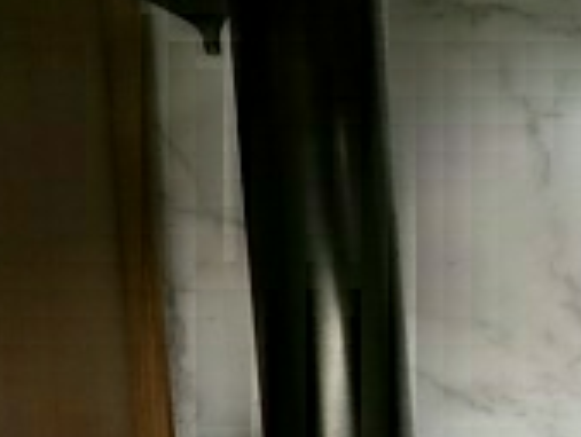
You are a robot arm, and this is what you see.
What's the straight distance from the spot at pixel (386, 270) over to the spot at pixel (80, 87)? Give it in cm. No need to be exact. 8 centimetres
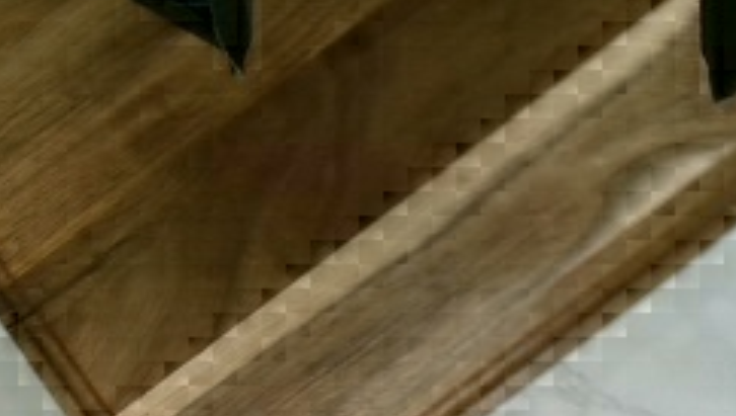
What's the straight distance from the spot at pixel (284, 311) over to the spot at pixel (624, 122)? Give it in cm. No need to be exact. 16 centimetres
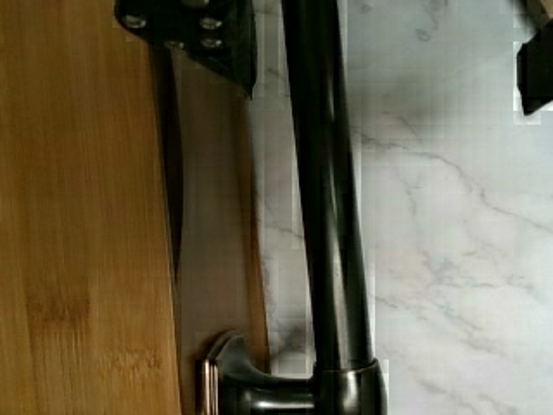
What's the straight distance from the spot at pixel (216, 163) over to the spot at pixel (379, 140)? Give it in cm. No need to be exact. 9 centimetres
